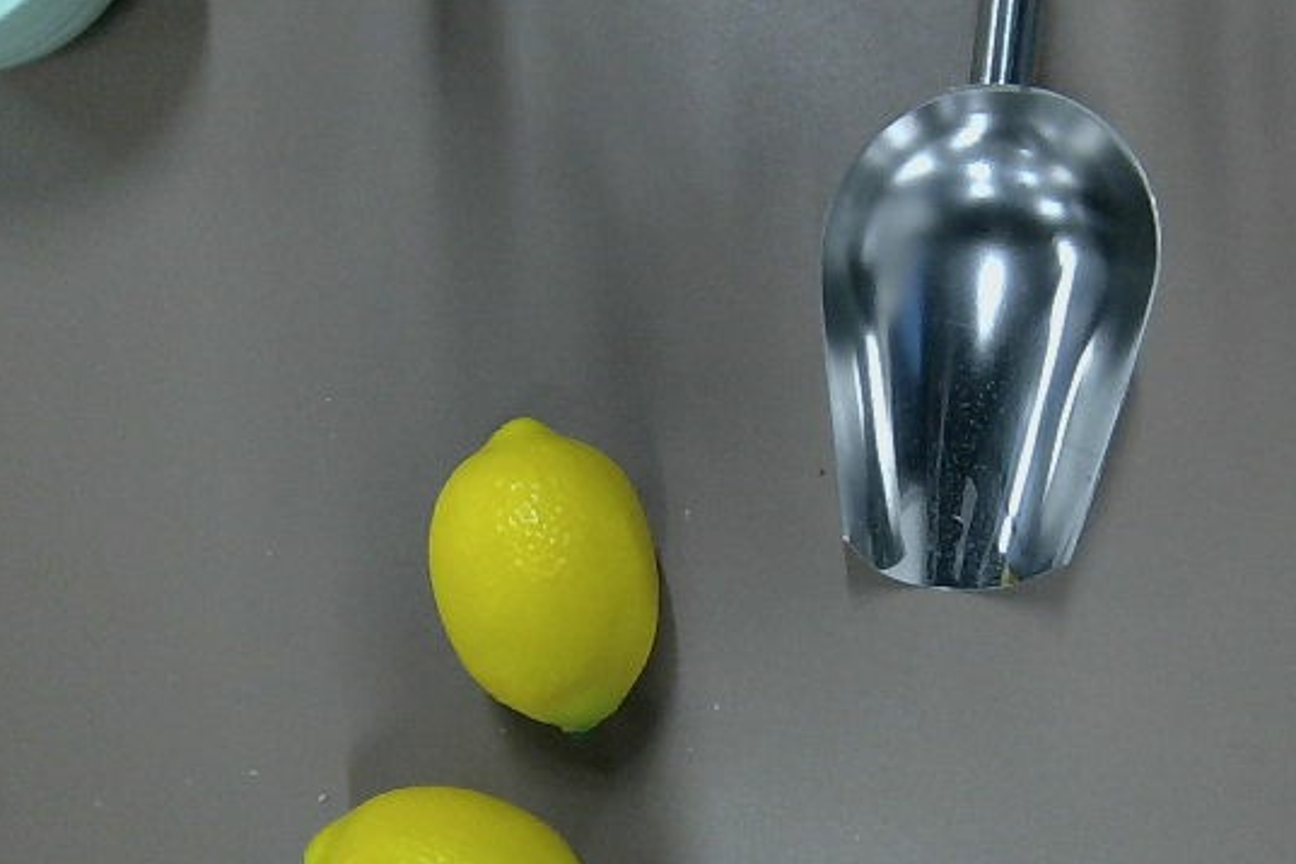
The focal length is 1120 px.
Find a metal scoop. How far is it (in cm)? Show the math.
Position in the image: (990, 252)
Edges: (824, 272), (1154, 272)
Apparent size = 1154 - 824 = 330 px
Real size: about 9.5 cm
Distance from the camera = focal length * real size / apparent size = 1120 * 9.5 / 330 = 32.2 cm
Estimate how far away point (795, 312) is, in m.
0.36
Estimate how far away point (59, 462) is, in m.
0.38
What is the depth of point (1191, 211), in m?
0.36
